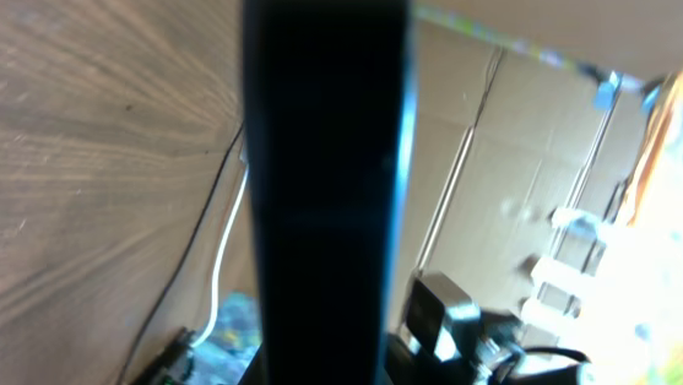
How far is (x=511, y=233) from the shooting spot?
1.052 metres

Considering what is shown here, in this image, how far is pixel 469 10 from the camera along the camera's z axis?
2.939 feet

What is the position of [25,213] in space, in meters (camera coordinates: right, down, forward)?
(-0.166, 0.011, 0.199)

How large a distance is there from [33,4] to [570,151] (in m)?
1.123

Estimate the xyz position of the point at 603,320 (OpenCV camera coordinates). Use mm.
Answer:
(691, 338, 1075)

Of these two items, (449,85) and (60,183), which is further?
(449,85)

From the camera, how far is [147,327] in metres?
0.446

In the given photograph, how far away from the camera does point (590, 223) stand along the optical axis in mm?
1050

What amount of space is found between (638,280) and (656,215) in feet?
0.572

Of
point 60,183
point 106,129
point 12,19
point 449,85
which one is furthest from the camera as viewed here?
point 449,85

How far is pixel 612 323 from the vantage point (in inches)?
42.36

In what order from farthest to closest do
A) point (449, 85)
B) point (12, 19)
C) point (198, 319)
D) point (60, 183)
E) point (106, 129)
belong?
point (449, 85) > point (198, 319) > point (106, 129) > point (60, 183) > point (12, 19)

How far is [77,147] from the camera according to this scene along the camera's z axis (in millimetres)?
223

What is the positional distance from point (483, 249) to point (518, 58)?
0.489 m

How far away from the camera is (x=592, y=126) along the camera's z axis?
102.6 cm

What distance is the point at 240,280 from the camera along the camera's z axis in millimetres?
1000

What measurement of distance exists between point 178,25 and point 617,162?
1108mm

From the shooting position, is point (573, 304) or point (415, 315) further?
point (573, 304)

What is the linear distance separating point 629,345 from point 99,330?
1.263 metres

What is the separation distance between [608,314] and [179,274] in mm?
1098

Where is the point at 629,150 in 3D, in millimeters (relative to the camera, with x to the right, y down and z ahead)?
(725, -107, 1032)

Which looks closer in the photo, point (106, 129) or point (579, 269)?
point (106, 129)

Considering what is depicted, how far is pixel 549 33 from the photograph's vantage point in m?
0.887
